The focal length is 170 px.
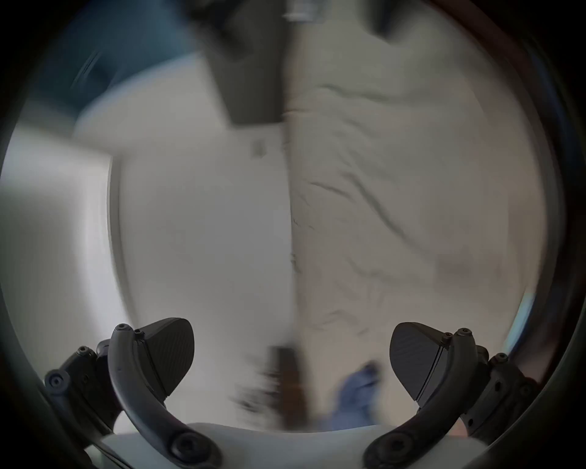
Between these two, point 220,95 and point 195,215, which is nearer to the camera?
point 220,95

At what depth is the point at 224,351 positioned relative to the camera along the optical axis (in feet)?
4.961

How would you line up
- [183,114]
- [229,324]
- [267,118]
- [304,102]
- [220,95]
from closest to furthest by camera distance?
[304,102]
[220,95]
[183,114]
[267,118]
[229,324]

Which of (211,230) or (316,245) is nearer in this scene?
(316,245)

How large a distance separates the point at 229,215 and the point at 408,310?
4.673ft

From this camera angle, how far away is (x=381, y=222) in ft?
0.982

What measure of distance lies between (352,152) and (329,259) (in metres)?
0.363

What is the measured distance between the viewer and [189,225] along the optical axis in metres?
1.359

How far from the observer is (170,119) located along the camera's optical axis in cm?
98.8

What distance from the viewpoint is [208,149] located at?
1.329 meters

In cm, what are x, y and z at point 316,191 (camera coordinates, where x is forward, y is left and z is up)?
(65.5, -8.9, 17.0)

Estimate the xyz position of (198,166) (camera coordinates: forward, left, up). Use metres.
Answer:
(1.328, 0.844, 0.619)

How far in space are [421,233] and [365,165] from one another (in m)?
0.180

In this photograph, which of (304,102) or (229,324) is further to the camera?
(229,324)

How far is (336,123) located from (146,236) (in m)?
1.793

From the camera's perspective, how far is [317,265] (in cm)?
74.9

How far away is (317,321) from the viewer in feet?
2.507

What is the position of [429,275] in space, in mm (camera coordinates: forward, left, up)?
(192, -192, -56)

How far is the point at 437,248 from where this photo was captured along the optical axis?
179 mm

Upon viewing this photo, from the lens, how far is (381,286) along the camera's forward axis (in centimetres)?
30.9

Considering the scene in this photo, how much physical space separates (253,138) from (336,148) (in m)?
1.264

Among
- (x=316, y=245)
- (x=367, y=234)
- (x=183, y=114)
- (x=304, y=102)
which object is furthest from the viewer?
(x=183, y=114)

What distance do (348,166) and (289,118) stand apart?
0.698 metres
